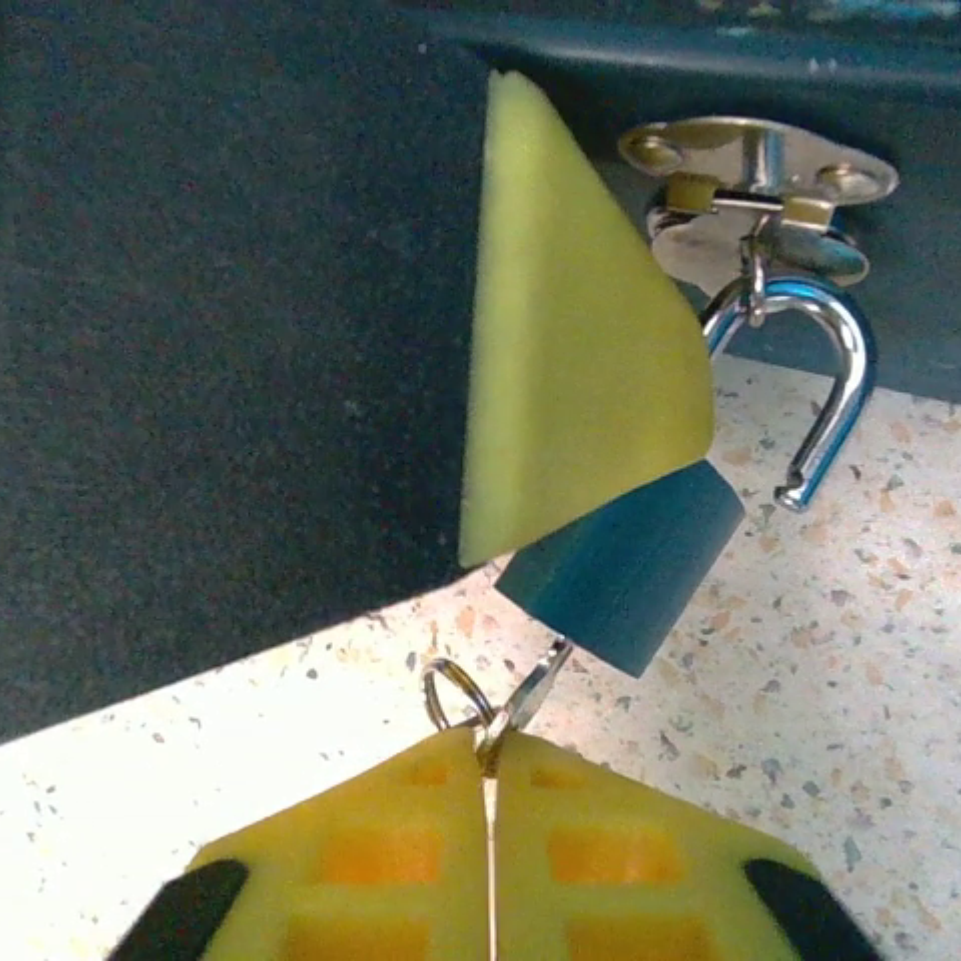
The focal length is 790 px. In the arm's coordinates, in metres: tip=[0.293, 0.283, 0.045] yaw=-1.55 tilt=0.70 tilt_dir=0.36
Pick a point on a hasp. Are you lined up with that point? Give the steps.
Hasp: at (757, 161)
Going straight down, the gripper lands at: (550, 743)
Error right in the picture ≈ 0.033 m
Error up in the picture ≈ 0.054 m
Picture right, in the arm's axes = (cos(yaw), sin(yaw)) = (cos(-1.55), sin(-1.55)) = (0.021, -1.000)
Picture up, in the arm's axes = (-sin(yaw), cos(yaw)) = (1.000, 0.021)
Move = error right * picture right + error up * picture up = 0.033 * (0.021, -1.000) + 0.054 * (1.000, 0.021) = (0.055, -0.032) m
New position = tip + move = (0.293, 0.283) + (0.055, -0.032) = (0.348, 0.251) m
Length of the move = sqrt(0.055^2 + (-0.032)^2) = 0.064 m
Lined up (within 0.02 m)? 0.064 >= 0.02, so no
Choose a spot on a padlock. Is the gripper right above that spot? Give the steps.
Padlock: at (621, 571)
Going straight down, the gripper lands at: (550, 743)
Error right in the picture ≈ 0.017 m
Error up in the picture ≈ 0.023 m
Picture right, in the arm's axes = (cos(yaw), sin(yaw)) = (cos(-1.55), sin(-1.55)) = (0.021, -1.000)
Picture up, in the arm's axes = (-sin(yaw), cos(yaw)) = (1.000, 0.021)
Move = error right * picture right + error up * picture up = 0.017 * (0.021, -1.000) + 0.023 * (1.000, 0.021) = (0.023, -0.017) m
New position = tip + move = (0.293, 0.283) + (0.023, -0.017) = (0.316, 0.266) m
Length of the move = sqrt(0.023^2 + (-0.017)^2) = 0.029 m
Lined up (within 0.02 m)? 0.029 >= 0.02, so no
